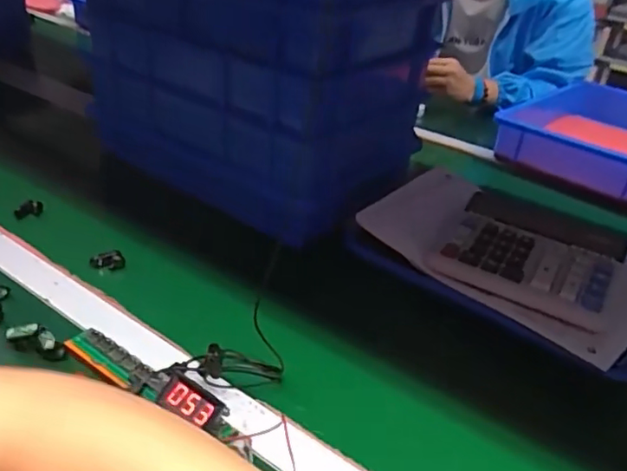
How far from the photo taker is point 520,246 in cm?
64.6

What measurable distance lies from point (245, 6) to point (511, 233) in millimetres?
384

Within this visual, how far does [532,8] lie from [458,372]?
0.888 metres

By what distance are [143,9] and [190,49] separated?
74 millimetres

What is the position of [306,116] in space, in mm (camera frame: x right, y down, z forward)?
(-8, -129, 623)

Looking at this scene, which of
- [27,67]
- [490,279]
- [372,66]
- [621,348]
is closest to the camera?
[621,348]

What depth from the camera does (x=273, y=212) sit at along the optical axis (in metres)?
0.711

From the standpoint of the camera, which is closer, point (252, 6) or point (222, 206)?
point (252, 6)

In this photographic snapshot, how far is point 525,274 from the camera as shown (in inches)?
24.44

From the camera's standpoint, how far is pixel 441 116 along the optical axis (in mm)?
1255

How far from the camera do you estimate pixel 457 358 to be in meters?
0.715

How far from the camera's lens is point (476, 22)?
51.03 inches

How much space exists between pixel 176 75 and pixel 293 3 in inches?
8.31

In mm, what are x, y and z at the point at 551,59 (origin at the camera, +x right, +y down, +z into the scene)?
(511, -379, 1251)

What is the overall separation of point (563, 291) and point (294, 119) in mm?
332

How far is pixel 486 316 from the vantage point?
23.51 inches

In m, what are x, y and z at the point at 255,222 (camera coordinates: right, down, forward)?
(-0.075, -0.017, 0.729)

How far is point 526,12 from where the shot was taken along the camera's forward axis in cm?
124.0

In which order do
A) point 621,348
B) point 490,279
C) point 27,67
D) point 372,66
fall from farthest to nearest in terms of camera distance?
point 27,67 > point 372,66 > point 490,279 > point 621,348

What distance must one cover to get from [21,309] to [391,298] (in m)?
0.410

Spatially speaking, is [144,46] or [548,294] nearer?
[548,294]

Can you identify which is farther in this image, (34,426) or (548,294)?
(548,294)

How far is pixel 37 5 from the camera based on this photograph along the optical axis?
1.489 metres
